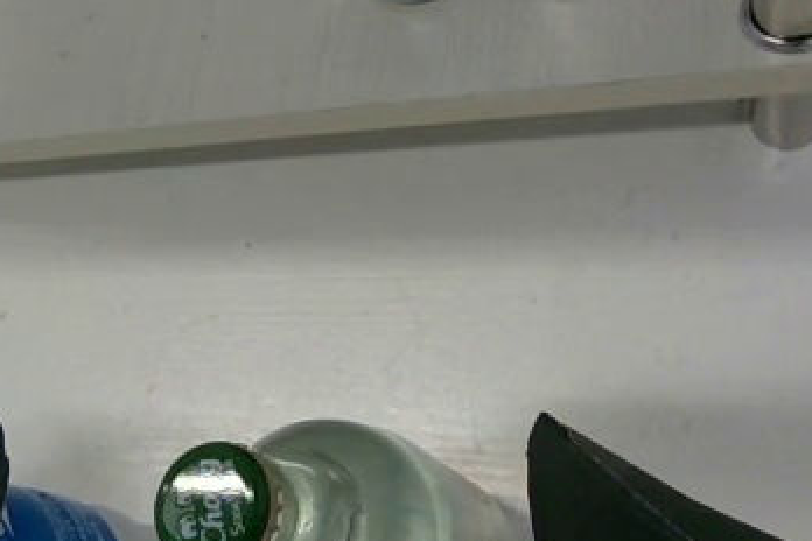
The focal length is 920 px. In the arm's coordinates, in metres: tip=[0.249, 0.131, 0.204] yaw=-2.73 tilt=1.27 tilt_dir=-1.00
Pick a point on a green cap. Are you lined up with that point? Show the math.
Green cap: pixel (215, 486)
Where the gripper would land, going straight down: (438, 519)
Error right in the image ≈ -0.027 m
Error up in the image ≈ 0.001 m
Image right, in the arm's axes = (cos(yaw), sin(yaw)) = (cos(-2.73), sin(-2.73)) = (-0.916, -0.400)
Image up, in the arm's axes = (-sin(yaw), cos(yaw)) = (0.400, -0.916)
Move = error right × image right + error up × image up = -0.027 × (-0.916, -0.400) + 0.001 × (0.400, -0.916) = (0.025, 0.010) m
Target = tip + move = (0.249, 0.131) + (0.025, 0.010) = (0.274, 0.141) m
Distance to move = √(0.025² + 0.010²) = 0.027 m
Lined up (within 0.02 m)? 0.027 ≥ 0.02, so no
